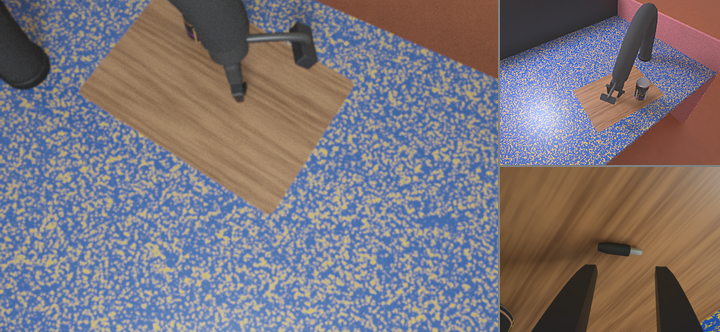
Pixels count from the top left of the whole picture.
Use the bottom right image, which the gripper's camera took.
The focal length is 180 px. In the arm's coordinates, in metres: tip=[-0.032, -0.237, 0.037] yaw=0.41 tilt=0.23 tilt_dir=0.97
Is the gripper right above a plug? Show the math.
Plug: at (618, 249)
Spot straight below the gripper: (622, 253)
Gap right in the image ~ -0.004 m
Gap up in the image ~ 0.011 m
Image right, in the arm's axes = (cos(yaw), sin(yaw)) = (cos(0.41), sin(0.41)) = (0.917, 0.399)
Image up, in the arm's axes = (-sin(yaw), cos(yaw)) = (-0.399, 0.917)
Move = gap right * image right + gap up * image up = -0.004 * (0.917, 0.399) + 0.011 * (-0.399, 0.917) = (-0.008, 0.008) m
Target = tip + move = (-0.032, -0.237) + (-0.008, 0.008) = (-0.040, -0.229) m
Distance to move = sqrt((-0.008)**2 + 0.008**2) = 0.011 m
Lined up (within 0.02 m)? 0.011 < 0.02, so yes
